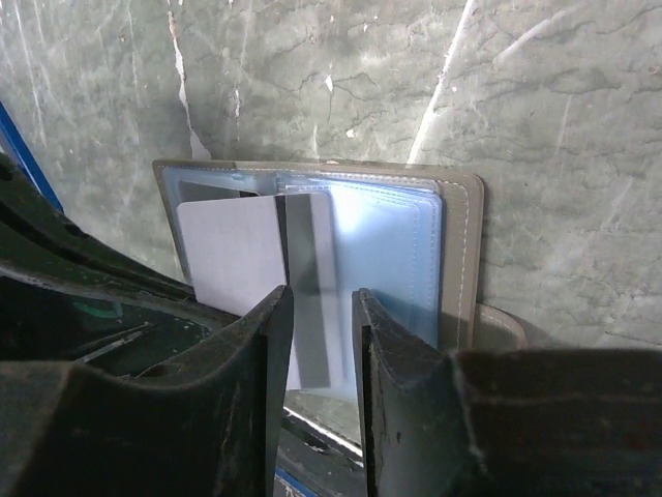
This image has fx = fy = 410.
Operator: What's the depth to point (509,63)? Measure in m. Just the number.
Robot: 0.100
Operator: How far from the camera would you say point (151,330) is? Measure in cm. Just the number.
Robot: 15.3
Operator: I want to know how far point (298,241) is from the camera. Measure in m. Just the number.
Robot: 0.150
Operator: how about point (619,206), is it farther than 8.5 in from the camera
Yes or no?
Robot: No
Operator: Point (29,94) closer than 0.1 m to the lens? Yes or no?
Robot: No
